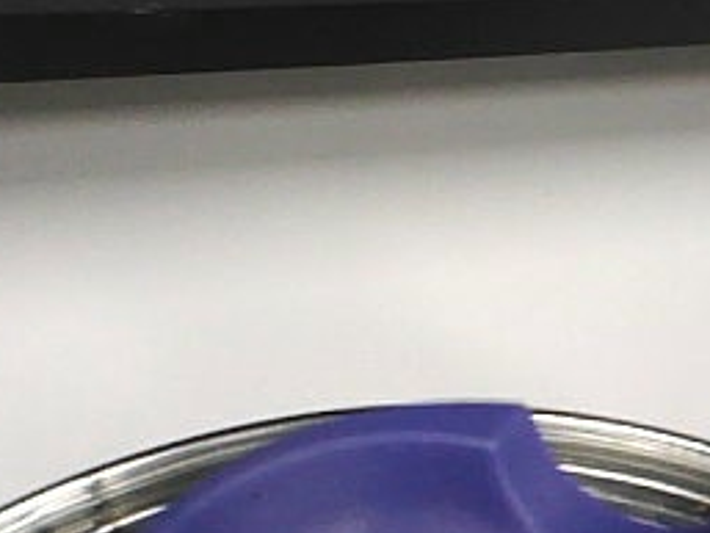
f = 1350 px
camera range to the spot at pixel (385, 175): 421 millimeters
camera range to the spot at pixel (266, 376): 431 millimeters
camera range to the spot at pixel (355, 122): 412 millimeters
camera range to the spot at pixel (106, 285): 404 millimeters
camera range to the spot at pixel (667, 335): 476 millimeters
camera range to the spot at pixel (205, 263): 412 millimeters
